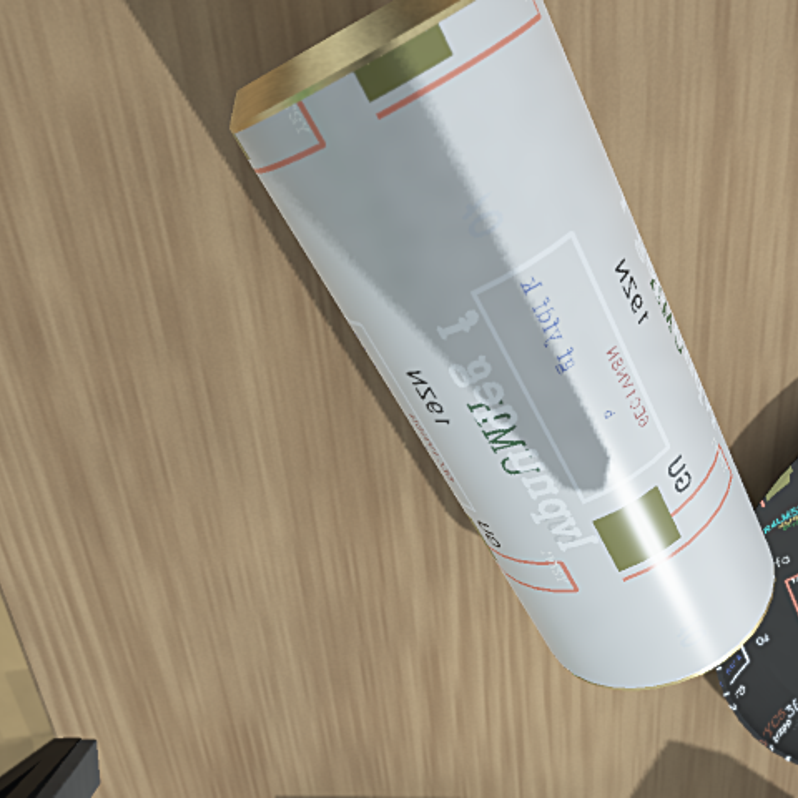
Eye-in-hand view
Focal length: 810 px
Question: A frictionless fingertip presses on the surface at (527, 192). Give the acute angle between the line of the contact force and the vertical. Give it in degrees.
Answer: 22

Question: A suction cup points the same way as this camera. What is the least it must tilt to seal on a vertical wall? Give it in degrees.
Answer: 66

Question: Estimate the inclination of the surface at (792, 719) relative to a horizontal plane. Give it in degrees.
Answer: 25

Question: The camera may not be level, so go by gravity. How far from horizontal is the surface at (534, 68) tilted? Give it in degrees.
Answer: 45

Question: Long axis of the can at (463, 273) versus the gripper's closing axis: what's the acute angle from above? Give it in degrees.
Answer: 63

